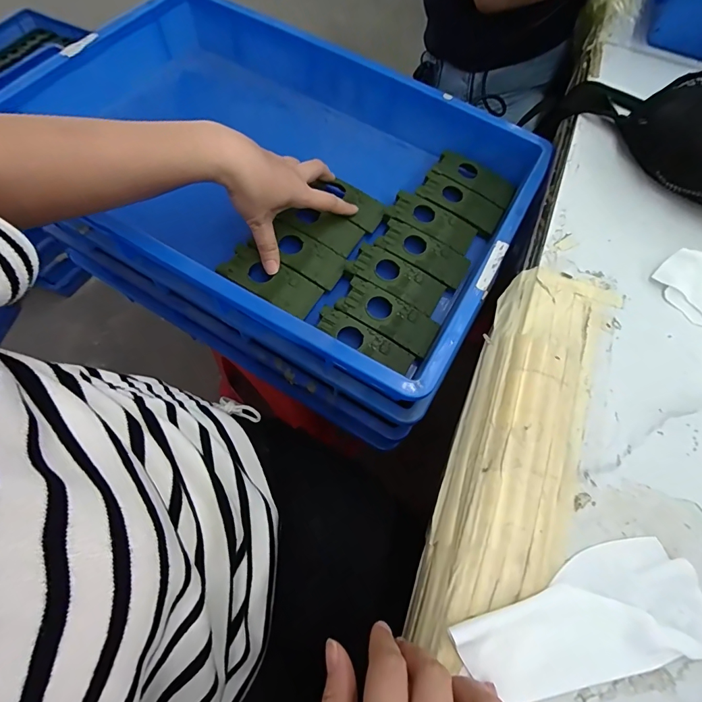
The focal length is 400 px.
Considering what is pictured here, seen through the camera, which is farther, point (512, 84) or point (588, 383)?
point (512, 84)

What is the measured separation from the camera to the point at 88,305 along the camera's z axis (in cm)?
116.9

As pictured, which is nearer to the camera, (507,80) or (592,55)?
(592,55)

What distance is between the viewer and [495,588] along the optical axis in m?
0.236

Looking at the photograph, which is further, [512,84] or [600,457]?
[512,84]

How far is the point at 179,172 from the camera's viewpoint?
1.055 feet

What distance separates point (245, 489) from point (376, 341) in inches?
7.16

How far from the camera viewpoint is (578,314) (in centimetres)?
32.8

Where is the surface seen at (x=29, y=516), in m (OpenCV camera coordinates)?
(-0.117, 0.060, 0.144)

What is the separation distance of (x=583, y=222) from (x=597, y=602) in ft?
1.031

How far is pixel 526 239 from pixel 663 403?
0.597 ft

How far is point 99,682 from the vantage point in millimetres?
164

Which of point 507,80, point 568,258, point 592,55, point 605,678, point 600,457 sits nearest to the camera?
point 605,678

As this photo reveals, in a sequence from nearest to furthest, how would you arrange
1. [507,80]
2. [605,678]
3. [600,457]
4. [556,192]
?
[605,678], [600,457], [556,192], [507,80]

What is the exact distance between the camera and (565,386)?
0.961ft

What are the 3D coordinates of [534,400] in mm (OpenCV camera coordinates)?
(132, 36, 286)

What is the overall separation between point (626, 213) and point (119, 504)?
1.557ft

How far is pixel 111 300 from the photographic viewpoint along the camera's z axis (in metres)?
1.180

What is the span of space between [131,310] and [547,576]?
4.156ft

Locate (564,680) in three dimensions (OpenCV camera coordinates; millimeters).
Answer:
(118, 182, 219)

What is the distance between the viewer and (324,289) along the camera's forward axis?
0.420 meters

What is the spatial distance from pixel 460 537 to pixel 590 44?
0.631m

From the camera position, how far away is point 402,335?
400 millimetres
